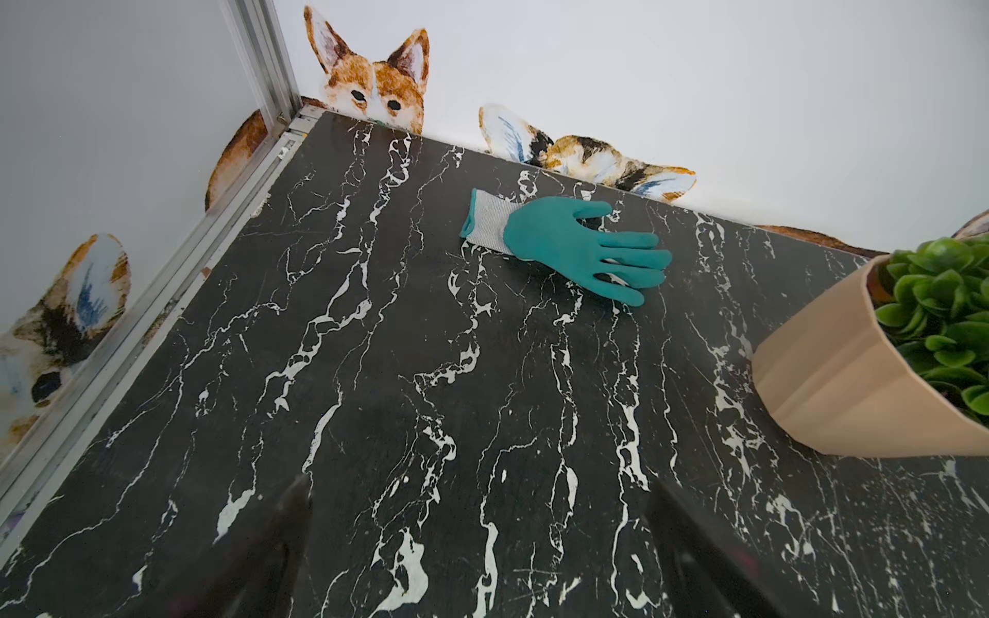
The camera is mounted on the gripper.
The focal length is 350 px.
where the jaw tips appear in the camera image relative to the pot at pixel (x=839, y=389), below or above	below
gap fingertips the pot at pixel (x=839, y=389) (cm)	31
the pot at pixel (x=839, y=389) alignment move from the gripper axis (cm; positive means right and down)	(26, 8)
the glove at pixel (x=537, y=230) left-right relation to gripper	right
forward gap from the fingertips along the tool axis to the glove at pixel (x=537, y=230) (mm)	293
